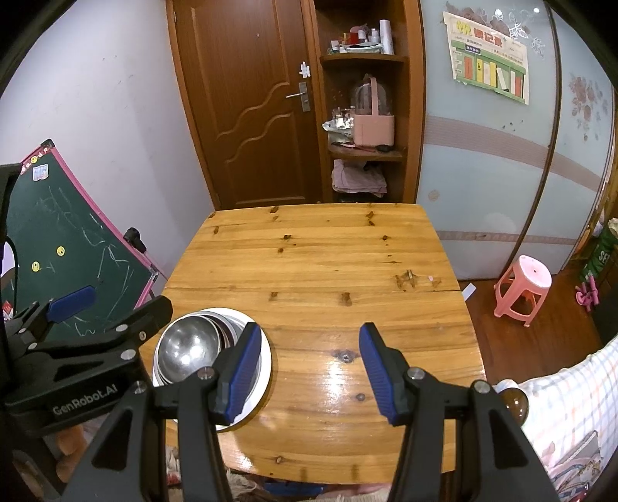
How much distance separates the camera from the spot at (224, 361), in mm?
85 mm.
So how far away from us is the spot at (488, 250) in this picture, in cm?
104.8 cm.
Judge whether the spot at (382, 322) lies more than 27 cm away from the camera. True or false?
True.
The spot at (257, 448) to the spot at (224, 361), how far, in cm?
27.9 cm.
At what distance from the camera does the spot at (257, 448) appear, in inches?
10.0 in.
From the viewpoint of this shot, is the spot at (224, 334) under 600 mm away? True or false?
True.
